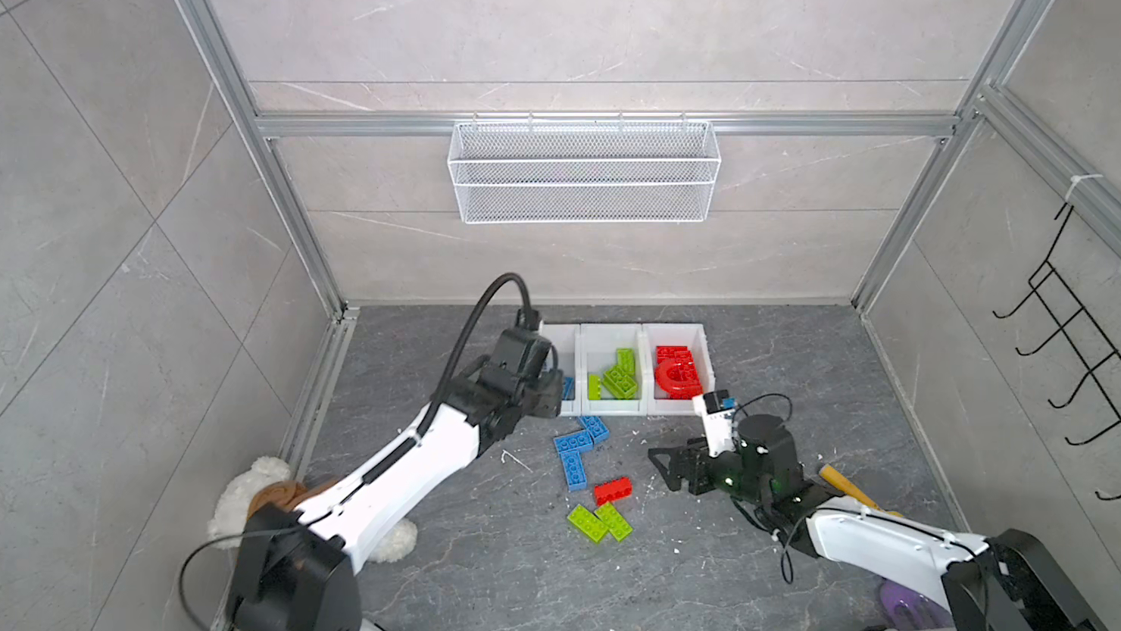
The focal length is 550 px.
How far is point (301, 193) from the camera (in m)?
1.06
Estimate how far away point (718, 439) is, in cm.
79.5
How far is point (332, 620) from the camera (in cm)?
43.4
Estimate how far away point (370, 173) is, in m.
1.02
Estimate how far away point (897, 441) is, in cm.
101.7
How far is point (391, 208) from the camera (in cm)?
107.9
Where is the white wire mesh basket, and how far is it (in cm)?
(669, 179), 89.9 cm
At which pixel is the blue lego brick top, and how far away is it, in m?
(598, 429), 1.006 m
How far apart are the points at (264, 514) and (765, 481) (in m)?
0.54
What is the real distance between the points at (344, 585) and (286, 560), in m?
0.09
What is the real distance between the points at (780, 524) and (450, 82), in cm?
81.5
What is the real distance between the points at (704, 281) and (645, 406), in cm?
37.0
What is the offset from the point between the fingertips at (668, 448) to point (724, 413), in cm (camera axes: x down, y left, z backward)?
-6.7, -6.4, 9.7
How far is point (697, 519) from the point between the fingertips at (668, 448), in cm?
13.8
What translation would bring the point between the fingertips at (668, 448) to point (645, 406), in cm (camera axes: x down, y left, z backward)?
-5.4, 2.0, -12.8
